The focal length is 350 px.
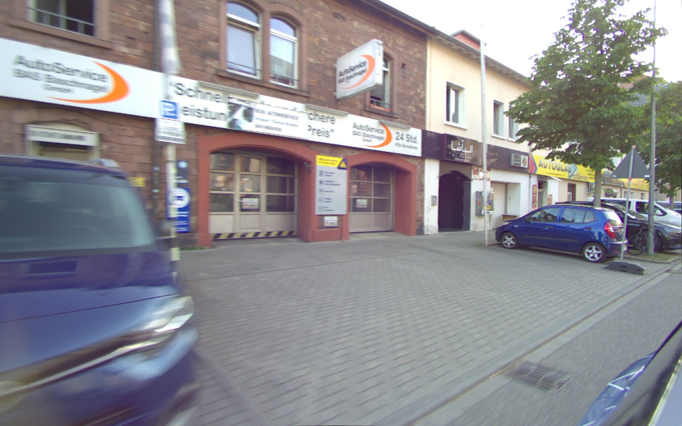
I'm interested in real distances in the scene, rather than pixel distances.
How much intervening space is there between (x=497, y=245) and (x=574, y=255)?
6.92 ft

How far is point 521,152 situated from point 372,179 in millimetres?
8136

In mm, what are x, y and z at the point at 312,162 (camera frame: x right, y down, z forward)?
(-742, -1363, 10697)

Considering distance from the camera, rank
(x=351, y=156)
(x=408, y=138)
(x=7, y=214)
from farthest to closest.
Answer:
(x=408, y=138)
(x=351, y=156)
(x=7, y=214)

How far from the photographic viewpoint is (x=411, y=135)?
42.8ft

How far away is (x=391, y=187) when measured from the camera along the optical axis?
14504 millimetres

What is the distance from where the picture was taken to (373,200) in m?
13.6

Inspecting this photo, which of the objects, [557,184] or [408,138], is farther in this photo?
[557,184]

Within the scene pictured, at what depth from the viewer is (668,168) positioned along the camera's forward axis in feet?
63.7

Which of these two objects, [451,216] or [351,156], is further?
[451,216]

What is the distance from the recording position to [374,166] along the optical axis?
13631mm

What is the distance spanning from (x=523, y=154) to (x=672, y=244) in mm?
7535

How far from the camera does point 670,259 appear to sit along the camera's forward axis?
10.2 meters

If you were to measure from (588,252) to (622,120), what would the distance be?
4.01m

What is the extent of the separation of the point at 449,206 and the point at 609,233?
7599 millimetres

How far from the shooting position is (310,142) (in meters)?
10.6

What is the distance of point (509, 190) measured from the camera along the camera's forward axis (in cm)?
1924

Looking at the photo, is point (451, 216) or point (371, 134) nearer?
point (371, 134)

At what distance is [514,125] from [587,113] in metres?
7.98

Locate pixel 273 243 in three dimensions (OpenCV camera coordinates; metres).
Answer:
(-1.75, 0.93, 9.80)

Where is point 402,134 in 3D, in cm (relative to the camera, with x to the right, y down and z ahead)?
(241, -259, 1277)

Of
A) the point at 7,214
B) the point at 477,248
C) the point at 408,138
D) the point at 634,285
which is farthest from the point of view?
the point at 408,138

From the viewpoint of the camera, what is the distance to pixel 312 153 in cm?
1066
